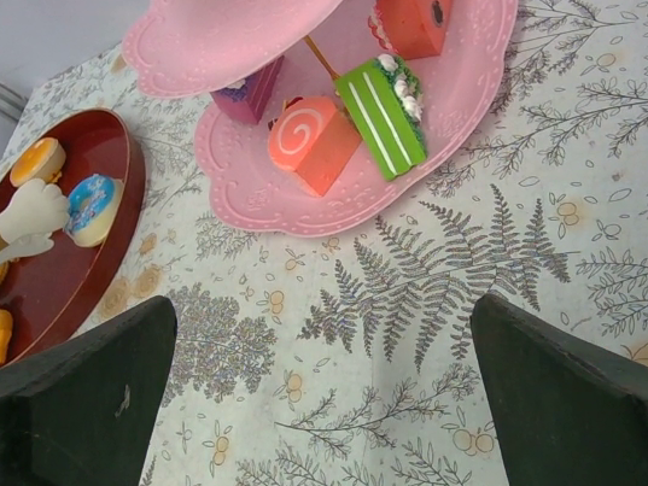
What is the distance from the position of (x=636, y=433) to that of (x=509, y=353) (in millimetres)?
48

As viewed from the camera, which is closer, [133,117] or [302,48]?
[302,48]

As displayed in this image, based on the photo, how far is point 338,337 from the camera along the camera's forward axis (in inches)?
12.02

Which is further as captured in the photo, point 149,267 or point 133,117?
point 133,117

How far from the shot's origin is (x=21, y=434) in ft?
0.25

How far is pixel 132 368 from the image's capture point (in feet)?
0.38

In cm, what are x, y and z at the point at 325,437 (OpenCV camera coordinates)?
(0.1, 10.5, 28.3)

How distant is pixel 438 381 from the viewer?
26.2 cm

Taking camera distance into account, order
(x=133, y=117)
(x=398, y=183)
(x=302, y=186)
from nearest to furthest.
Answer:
(x=398, y=183), (x=302, y=186), (x=133, y=117)

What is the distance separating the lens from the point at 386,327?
29.1cm

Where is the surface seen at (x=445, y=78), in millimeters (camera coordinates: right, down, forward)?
(80, -107, 341)

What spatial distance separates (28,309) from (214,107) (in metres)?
0.28

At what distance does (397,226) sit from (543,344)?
21.5 cm

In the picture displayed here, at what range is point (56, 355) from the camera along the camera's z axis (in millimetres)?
99

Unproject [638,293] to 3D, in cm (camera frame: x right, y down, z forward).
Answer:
(14.0, 2.2, 22.9)

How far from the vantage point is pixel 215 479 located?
1.016 ft

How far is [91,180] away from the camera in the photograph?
0.48m

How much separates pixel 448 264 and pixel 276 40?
151 mm

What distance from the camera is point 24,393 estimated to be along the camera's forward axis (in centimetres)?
7.9

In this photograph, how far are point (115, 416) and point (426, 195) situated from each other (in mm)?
240

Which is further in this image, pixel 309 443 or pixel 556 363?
pixel 309 443

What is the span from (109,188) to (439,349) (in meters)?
0.34

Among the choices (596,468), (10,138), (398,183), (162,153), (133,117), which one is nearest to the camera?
(596,468)
